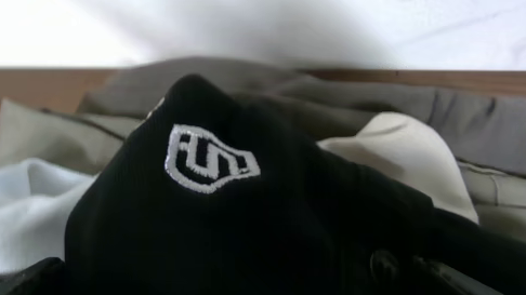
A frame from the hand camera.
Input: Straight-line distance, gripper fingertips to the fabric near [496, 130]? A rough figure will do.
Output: 0.13m
